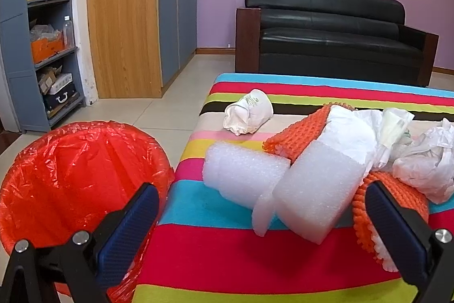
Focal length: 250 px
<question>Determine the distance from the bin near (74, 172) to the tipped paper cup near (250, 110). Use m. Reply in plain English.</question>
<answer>The real-world distance between the bin near (74, 172) and the tipped paper cup near (250, 110) is approximately 0.314 m.</answer>
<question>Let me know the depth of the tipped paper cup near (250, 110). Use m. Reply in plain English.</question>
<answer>Seen from the camera, the tipped paper cup near (250, 110) lies at a depth of 0.342 m.</answer>
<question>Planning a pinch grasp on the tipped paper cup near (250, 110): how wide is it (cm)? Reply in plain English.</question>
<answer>To fit around the tipped paper cup near (250, 110), the fingers should spread 5.2 cm.</answer>
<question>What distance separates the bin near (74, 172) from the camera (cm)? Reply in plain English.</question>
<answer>The bin near (74, 172) has a depth from the camera of 32.0 cm.</answer>
